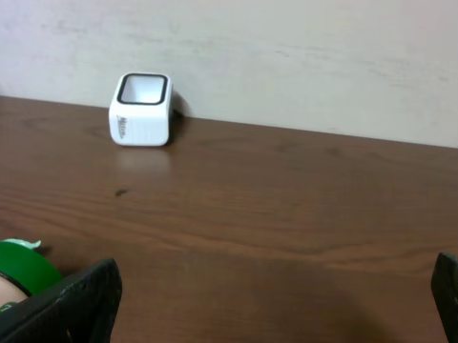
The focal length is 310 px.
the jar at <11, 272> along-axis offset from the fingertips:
8.5 cm.
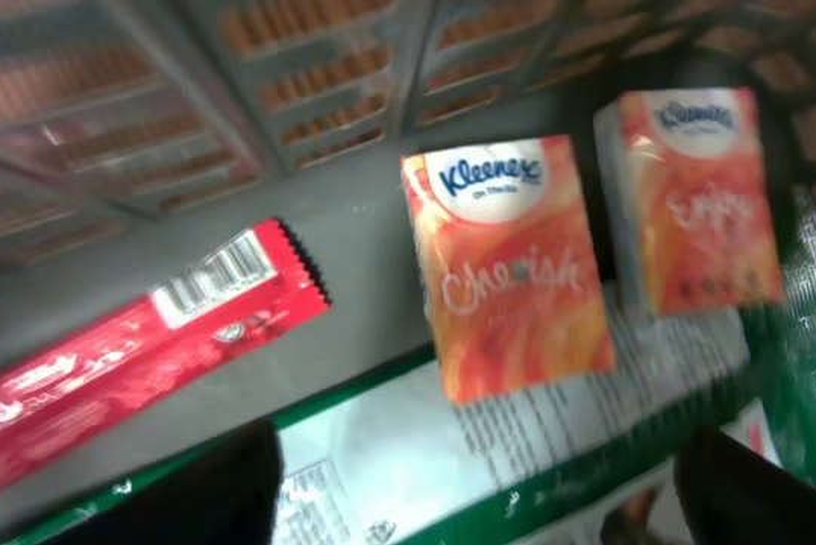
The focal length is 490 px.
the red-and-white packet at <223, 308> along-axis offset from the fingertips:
5.4 cm.
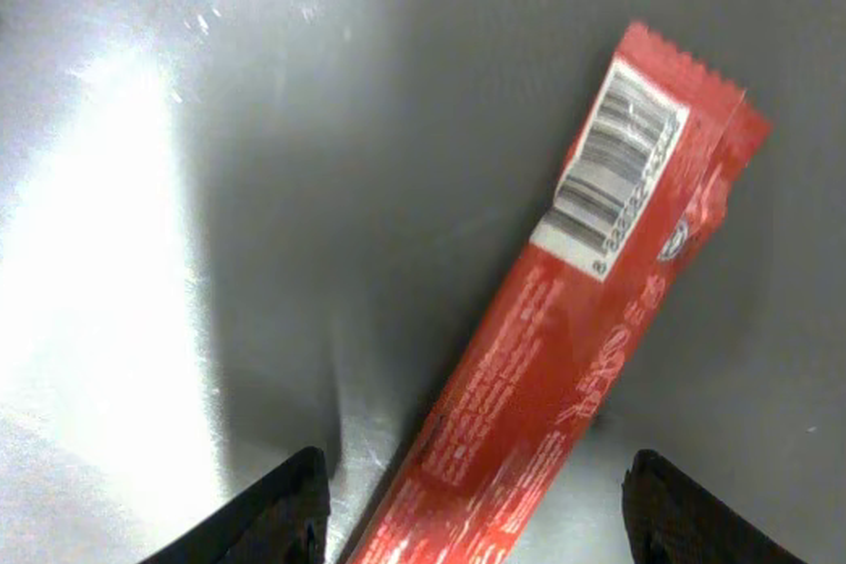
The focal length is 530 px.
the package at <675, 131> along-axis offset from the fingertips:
2.1 cm.
